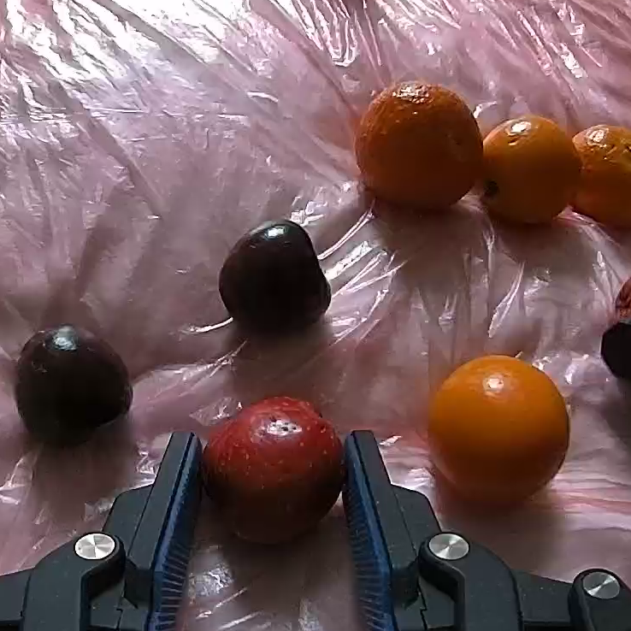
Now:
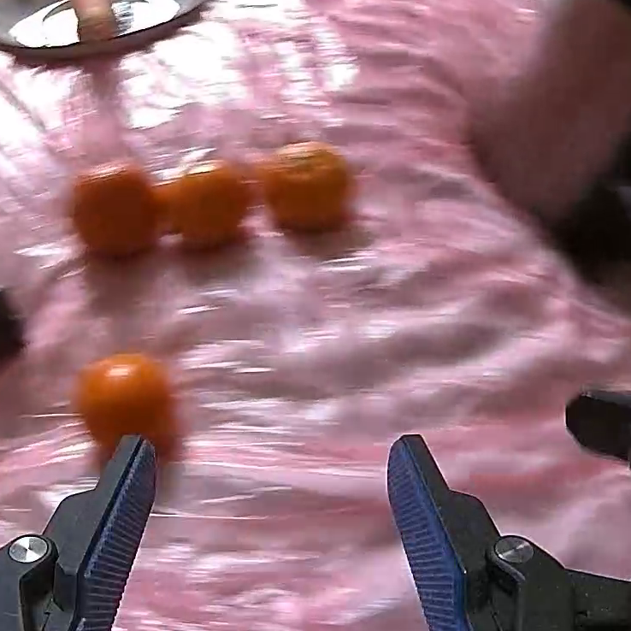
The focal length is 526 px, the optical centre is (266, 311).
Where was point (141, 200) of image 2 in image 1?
[468, 147]
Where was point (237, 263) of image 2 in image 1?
[566, 252]
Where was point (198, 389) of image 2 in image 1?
hidden
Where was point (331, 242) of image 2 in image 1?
out of view
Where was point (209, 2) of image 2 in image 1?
out of view
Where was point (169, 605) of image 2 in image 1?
out of view
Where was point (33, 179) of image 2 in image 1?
[284, 78]
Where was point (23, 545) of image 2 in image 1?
on the gripper
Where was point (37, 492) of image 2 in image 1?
hidden
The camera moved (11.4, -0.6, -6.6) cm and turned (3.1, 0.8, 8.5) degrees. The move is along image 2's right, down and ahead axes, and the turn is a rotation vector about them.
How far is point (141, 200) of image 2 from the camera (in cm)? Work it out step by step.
Match in image 1: (468, 147)
Lens distortion: too large to triangulate
Estimated depth ≈ 22.8 cm
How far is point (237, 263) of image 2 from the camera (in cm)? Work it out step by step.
Match in image 1: (566, 252)
Lens distortion: too large to triangulate
Estimated depth ≈ 23.4 cm
